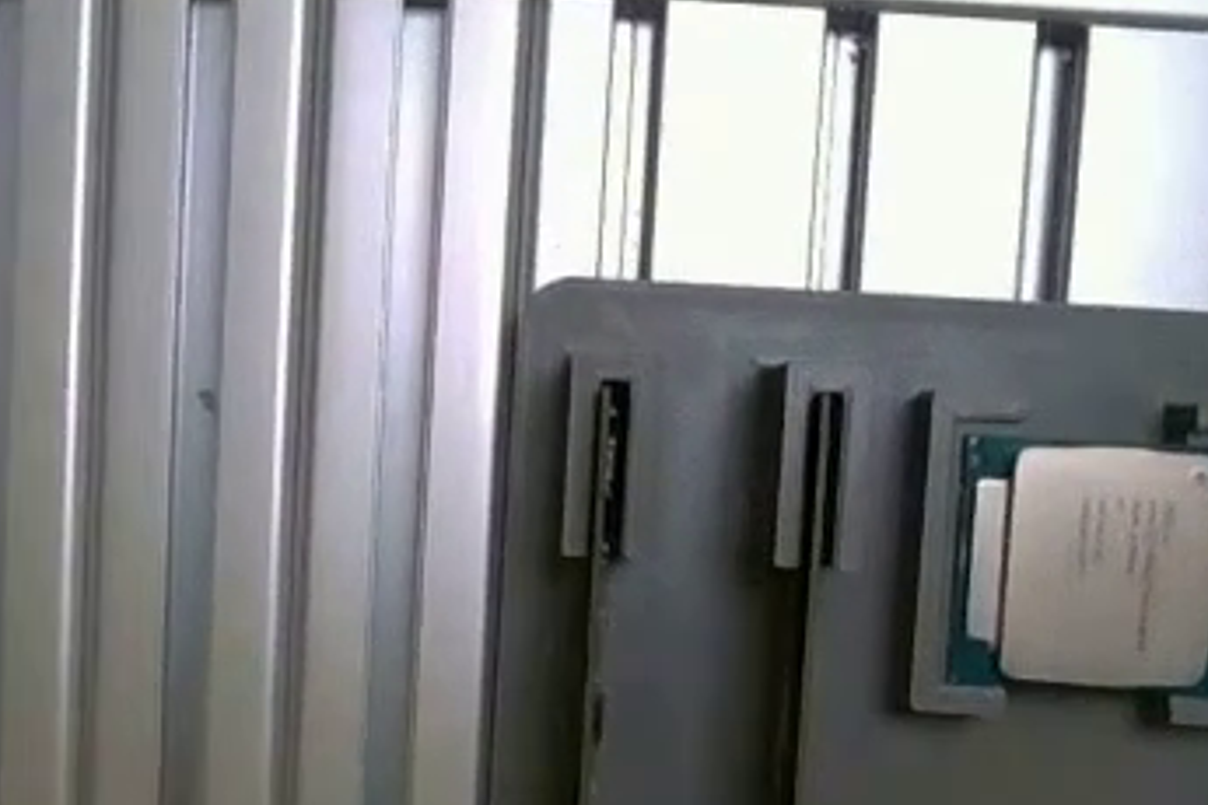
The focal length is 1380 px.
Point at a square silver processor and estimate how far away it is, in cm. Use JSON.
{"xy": [1115, 533], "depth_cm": 24.1}
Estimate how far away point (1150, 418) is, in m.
0.253
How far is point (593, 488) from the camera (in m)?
0.232
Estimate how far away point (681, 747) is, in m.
0.259
